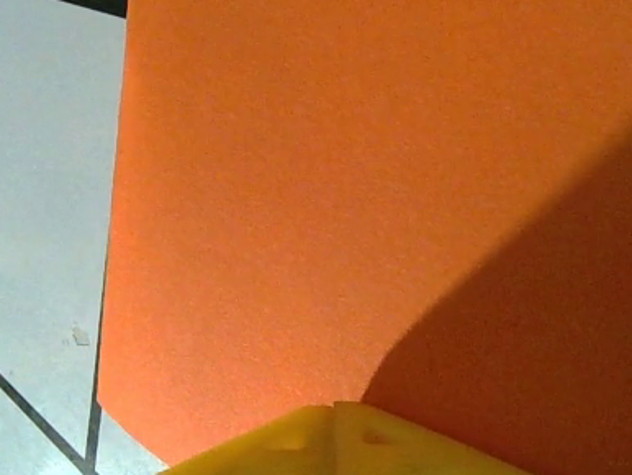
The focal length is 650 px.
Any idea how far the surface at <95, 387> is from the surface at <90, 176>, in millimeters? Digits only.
46
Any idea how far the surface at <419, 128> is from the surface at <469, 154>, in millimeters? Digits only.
7
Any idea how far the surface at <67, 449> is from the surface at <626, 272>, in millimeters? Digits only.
131
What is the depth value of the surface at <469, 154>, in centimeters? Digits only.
7.7
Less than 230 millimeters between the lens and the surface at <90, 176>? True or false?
True
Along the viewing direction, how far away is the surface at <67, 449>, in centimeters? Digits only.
15.2
